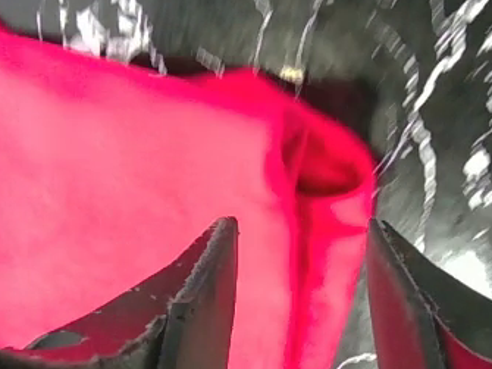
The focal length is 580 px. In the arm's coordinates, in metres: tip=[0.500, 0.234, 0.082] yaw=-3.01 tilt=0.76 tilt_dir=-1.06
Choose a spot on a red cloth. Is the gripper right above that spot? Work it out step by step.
Red cloth: at (60, 172)
Going straight down, the gripper lands at: (361, 180)
Offset right in the image ≈ -0.116 m
Offset up in the image ≈ 0.000 m
Image right, in the arm's axes = (cos(yaw), sin(yaw)) = (cos(-3.01), sin(-3.01)) = (-0.991, -0.131)
Image up, in the arm's axes = (-sin(yaw), cos(yaw)) = (0.131, -0.991)
Move = offset right * image right + offset up * image up = -0.116 * (-0.991, -0.131) + 0.000 * (0.131, -0.991) = (0.115, 0.015) m
New position = tip + move = (0.500, 0.234) + (0.115, 0.015) = (0.615, 0.249) m
Length of the move = sqrt(0.115^2 + 0.015^2) = 0.116 m
Lined up (within 0.02 m)? 0.116 >= 0.02, so no
